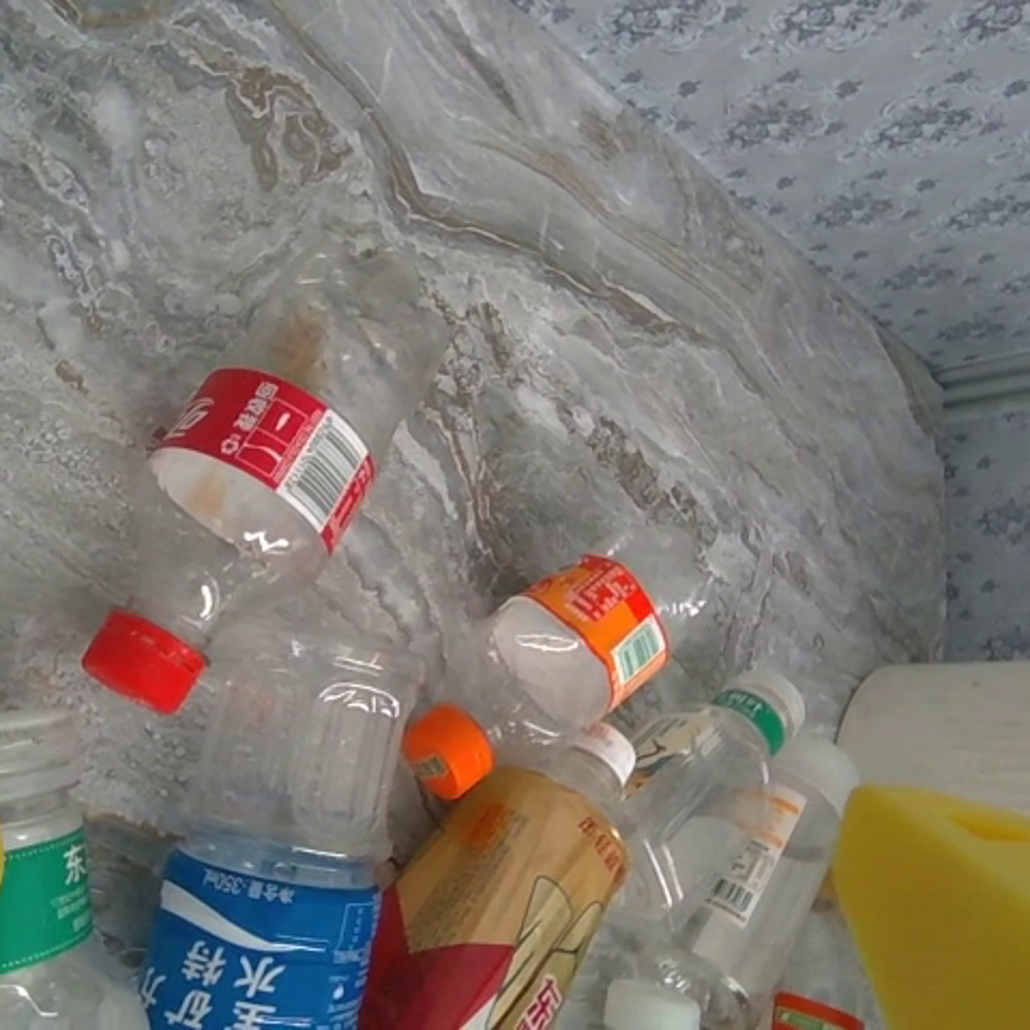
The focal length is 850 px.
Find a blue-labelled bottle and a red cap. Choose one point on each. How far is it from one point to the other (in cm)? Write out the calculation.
Blue-labelled bottle: at (260, 943), depth ~ 22.0 cm
Red cap: at (131, 655), depth ~ 22.3 cm
Difference across the image ~ 8.3 cm
Depth difference = 22.3 - 22.0 = 0.3 cm
Straight-line distance = sqrt(difference across the image**2 + depth difference**2) = sqrt(8.3**2 + 0.3**2) = 8.3 cm
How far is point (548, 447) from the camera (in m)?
0.400
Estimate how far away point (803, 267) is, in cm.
59.6
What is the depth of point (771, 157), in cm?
53.4
